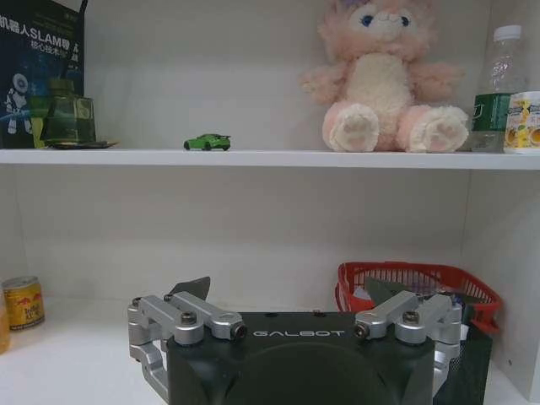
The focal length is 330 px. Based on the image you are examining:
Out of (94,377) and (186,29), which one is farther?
(186,29)

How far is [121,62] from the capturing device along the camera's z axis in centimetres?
66.0

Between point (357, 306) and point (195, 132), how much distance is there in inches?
17.67

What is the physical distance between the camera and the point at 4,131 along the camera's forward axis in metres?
0.52

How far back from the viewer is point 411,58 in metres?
0.52

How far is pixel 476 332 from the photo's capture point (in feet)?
1.49

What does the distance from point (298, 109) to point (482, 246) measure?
42.4cm

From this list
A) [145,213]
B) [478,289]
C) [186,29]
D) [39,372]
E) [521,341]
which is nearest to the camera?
[521,341]

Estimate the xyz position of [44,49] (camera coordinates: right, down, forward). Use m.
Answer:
(-0.401, -0.279, 0.581)

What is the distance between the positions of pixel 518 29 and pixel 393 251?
0.42m

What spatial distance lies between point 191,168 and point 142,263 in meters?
0.24

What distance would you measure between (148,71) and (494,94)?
60.6cm

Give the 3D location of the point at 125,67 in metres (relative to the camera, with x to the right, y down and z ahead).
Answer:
(-0.293, -0.280, 0.661)

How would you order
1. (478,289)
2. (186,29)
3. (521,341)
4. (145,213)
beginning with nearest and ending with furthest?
1. (521,341)
2. (478,289)
3. (186,29)
4. (145,213)

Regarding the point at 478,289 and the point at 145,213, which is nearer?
the point at 478,289

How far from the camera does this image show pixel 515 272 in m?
0.50

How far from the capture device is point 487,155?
407 mm

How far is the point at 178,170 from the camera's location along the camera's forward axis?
690mm

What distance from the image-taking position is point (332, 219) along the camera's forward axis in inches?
26.91

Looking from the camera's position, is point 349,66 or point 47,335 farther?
point 47,335

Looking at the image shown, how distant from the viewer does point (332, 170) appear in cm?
66.5

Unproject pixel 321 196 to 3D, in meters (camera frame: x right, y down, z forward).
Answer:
(0.102, -0.023, 0.676)

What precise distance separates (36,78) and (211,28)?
1.056 ft
